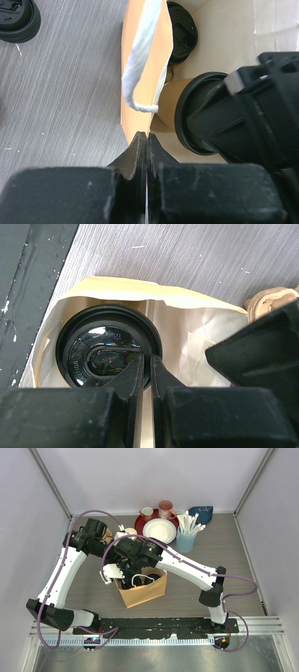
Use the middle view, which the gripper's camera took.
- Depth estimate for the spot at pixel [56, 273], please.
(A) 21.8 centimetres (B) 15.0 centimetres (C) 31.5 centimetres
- C
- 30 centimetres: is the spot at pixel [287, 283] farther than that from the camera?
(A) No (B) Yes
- B
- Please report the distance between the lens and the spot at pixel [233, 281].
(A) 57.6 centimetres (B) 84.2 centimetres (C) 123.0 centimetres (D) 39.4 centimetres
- D
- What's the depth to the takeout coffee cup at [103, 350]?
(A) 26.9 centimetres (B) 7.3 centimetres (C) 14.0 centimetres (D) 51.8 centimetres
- C
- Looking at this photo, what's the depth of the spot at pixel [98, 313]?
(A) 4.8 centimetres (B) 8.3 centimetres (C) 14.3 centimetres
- C
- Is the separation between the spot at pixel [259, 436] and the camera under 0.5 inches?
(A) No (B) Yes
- A
